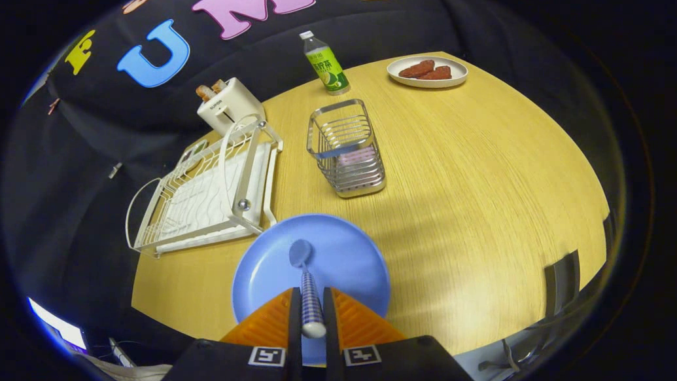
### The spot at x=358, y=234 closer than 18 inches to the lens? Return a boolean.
True

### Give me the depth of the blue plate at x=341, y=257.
8.8 inches

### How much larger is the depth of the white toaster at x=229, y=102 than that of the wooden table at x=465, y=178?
7.2 inches

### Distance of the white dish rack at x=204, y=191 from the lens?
17.5 inches

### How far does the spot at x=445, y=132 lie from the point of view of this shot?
11.6 inches

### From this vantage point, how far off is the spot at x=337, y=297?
4.8 inches

